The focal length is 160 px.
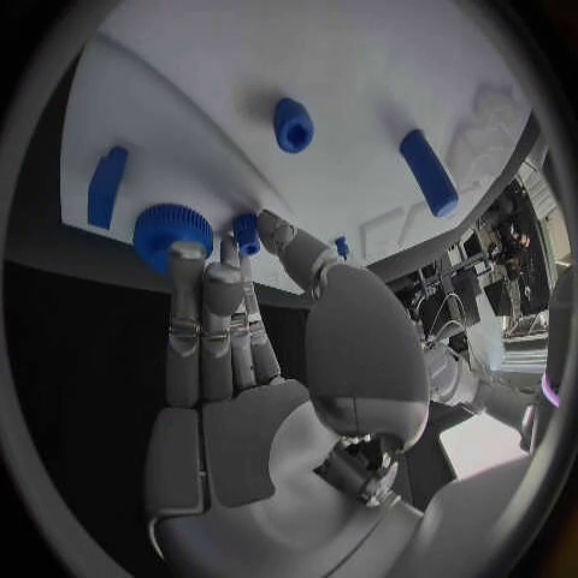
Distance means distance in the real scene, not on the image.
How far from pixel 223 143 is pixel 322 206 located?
0.284 ft

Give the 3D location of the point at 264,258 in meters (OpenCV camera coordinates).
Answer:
(-0.023, -0.027, 0.185)

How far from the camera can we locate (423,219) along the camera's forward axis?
16.8 cm

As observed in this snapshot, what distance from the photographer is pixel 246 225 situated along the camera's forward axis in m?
0.112

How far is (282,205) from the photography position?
0.118 m

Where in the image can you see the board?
(361, 74)

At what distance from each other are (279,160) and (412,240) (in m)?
0.277

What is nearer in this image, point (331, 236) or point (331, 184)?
point (331, 184)

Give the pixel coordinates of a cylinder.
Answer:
(429, 172)

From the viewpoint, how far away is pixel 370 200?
128mm

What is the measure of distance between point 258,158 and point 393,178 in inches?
4.13

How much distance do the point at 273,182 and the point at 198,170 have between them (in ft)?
0.154

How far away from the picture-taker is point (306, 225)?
148 millimetres

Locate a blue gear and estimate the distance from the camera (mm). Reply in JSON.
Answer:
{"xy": [157, 235], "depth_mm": 85}

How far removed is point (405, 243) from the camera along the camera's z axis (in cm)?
24.0

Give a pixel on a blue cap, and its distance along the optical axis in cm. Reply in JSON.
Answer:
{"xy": [294, 124], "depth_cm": 4.3}

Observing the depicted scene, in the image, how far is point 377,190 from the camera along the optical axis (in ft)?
0.378

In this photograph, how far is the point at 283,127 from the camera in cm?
4.5

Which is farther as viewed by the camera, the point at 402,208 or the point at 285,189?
the point at 402,208

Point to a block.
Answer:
(106, 187)

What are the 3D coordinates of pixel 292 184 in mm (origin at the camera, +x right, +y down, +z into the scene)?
(5, -55, 100)

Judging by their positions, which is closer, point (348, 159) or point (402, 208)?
point (348, 159)
